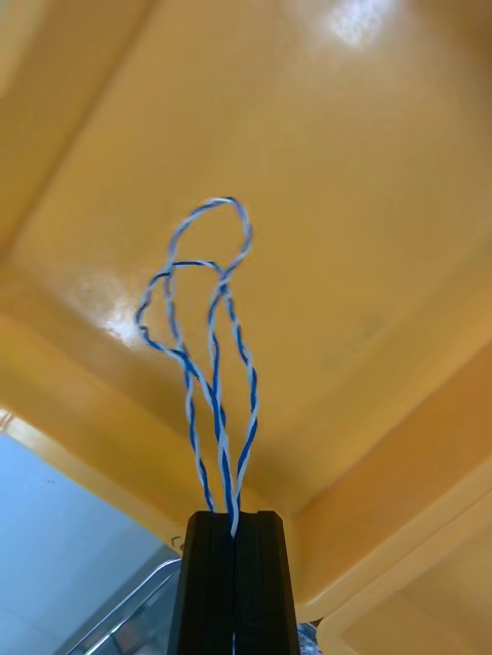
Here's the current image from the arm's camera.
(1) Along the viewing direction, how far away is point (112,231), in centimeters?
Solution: ~24.6 centimeters
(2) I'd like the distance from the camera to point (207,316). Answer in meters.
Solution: ~0.256 meters
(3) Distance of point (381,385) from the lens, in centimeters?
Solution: ~26.2 centimeters
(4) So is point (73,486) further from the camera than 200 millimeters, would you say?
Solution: Yes
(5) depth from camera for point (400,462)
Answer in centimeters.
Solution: ~25.0 centimeters
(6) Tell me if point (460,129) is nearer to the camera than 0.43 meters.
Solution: Yes
